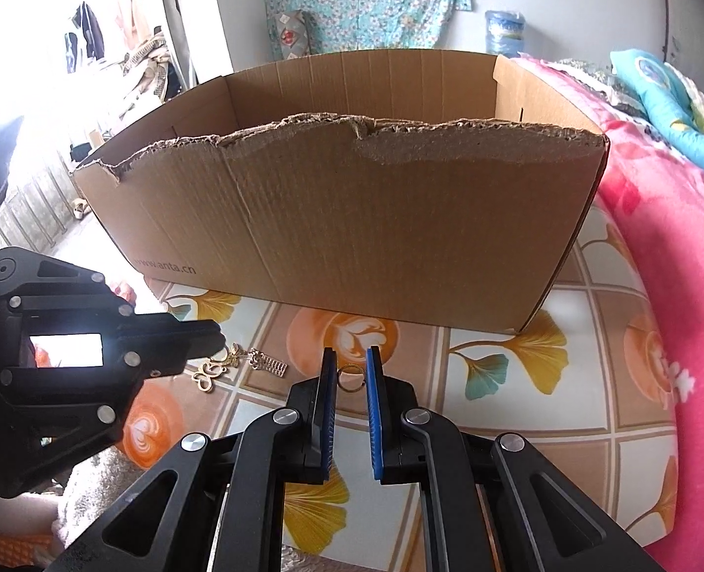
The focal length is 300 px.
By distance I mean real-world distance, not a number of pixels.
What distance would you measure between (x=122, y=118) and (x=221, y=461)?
6.740ft

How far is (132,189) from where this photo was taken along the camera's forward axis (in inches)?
5.01

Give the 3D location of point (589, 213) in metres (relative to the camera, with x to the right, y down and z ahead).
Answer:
(0.199, -0.061, 0.192)

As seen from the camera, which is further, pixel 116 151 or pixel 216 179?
pixel 116 151

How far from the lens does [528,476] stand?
0.166 ft

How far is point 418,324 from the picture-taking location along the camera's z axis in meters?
0.157

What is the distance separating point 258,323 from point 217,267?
41mm

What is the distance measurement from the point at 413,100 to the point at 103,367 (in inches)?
12.00

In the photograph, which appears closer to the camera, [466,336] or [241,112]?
[466,336]

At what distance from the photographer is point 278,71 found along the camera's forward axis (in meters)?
0.252

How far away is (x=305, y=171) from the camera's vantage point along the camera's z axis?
9.9 cm

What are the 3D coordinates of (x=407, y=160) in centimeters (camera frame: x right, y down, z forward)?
(1.7, -3.9, 8.7)

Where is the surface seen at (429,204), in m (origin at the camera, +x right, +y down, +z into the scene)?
(0.026, -0.027, 0.098)

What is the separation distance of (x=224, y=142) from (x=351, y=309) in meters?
0.105

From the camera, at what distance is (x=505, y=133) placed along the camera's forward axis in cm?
7.0

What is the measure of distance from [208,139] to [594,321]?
0.214 m

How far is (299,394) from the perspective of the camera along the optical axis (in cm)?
9.0

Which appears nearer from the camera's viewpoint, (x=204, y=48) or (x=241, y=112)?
(x=241, y=112)

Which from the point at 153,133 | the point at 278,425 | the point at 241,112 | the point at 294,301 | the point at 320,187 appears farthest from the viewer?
the point at 241,112

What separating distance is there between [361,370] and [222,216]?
0.099 m

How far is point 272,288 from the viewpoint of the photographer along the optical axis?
0.167m

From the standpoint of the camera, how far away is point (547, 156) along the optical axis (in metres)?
0.070

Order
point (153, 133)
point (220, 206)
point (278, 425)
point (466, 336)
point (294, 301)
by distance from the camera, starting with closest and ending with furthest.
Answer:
1. point (278, 425)
2. point (220, 206)
3. point (466, 336)
4. point (294, 301)
5. point (153, 133)
